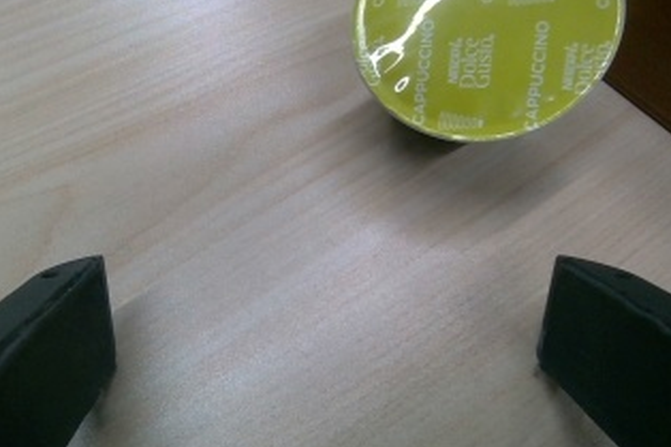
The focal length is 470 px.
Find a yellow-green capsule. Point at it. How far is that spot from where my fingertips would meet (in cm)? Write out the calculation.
Where the fingertips would meet: at (317, 277), depth ~ 11.4 cm
Yellow-green capsule: at (490, 54), depth ~ 9.9 cm
Ahead = object depth - fingertip depth = 9.9 - 11.4 = -1.5 cm
Right of the fingertips ~ 3.6 cm
Down from the fingertips ~ -4.9 cm
Distance = sqrt(ahead**2 + right**2 + down**2) = sqrt((-1.5)**2 + 3.6**2 + (-4.9)**2) = 6.3 cm
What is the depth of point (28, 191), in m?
0.12
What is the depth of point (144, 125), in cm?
13.4
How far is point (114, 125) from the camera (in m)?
0.13
